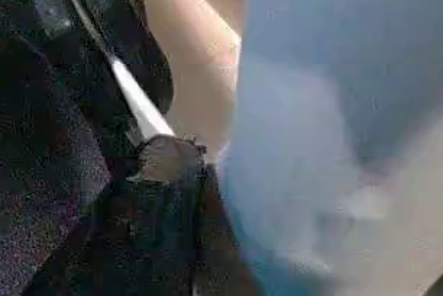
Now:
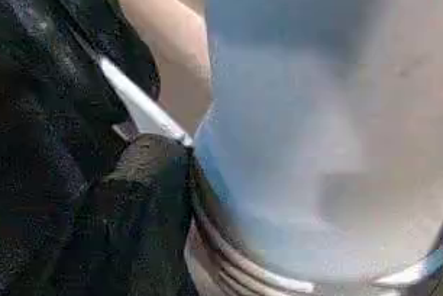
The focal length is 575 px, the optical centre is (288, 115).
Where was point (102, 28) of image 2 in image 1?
[129, 32]
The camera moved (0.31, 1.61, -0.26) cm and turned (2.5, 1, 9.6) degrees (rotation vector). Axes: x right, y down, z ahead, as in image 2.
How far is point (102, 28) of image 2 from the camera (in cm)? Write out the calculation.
Same point in image 1: (129, 32)
Lens distortion: small
Corrected for the turn = (129, 32) rotated by (-2.5, -1, -9.6) degrees = (109, 85)
Disparity in y = 85 - 28 = 57 px
Pixels from centre = 85 - 115 = -30 px
Depth = (focal length × move down - pixels from centre × move ahead) / disparity = (575 × 1.61 - (-30) × (-0.26)) / 57 = (925.75 - 7.8) / 57 = 917.95 / 57 = 16.1 cm
